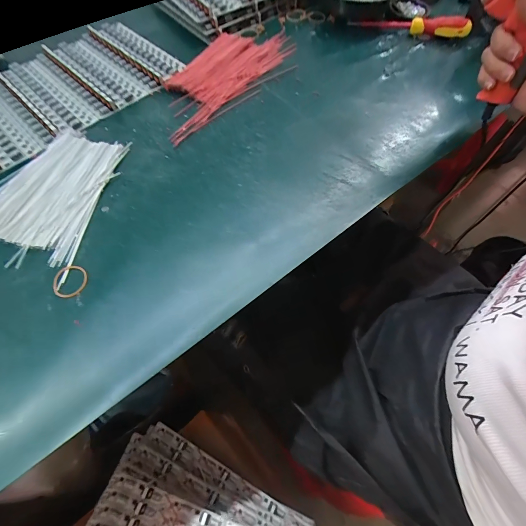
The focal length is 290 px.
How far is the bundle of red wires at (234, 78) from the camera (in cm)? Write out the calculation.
Edge pixels: (170, 140), (295, 45)
True size ≈ 21.3 cm
Size in pixels = sqrt((295 - 170)^2 + (140 - 45)^2) = 157 px
Distance from the camera = focal length * true size / size in pixels = 290 * 21.3 / 157 = 39.3 cm
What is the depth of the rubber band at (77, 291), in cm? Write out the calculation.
Edge pixels: (53, 282), (87, 282)
True size ≈ 3.2 cm
Size in pixels = 87 - 53 = 34 px
Distance from the camera = focal length * true size / size in pixels = 290 * 3.2 / 34 = 27.3 cm
